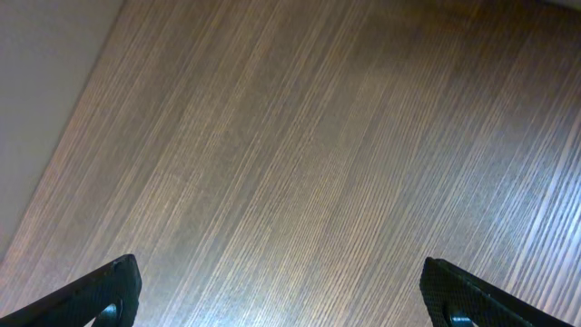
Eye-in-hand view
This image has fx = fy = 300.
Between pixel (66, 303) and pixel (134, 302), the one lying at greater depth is pixel (134, 302).
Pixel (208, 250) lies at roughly 31.8 cm from the camera.
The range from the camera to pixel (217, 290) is 31.2 cm.
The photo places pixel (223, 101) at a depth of 33.5 cm.
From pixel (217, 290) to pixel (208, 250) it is 4.3 cm.
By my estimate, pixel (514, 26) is 29.5 cm from the camera.
